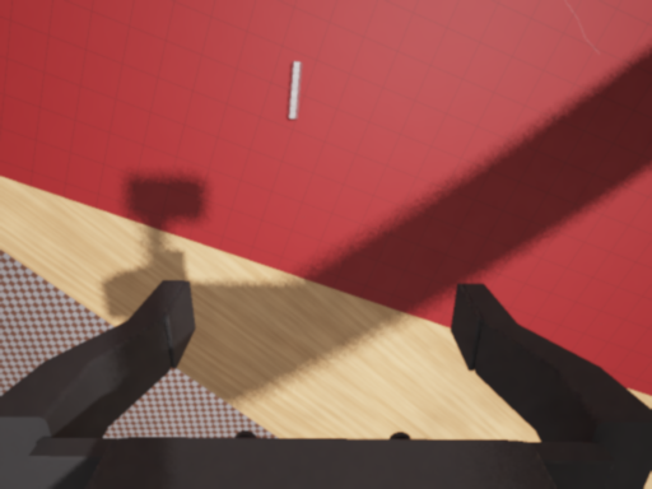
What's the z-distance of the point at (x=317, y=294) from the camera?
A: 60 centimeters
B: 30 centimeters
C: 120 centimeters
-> B: 30 centimeters
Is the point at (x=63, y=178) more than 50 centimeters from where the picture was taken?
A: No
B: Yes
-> A: No
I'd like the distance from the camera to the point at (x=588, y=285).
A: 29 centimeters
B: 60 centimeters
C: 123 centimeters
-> A: 29 centimeters
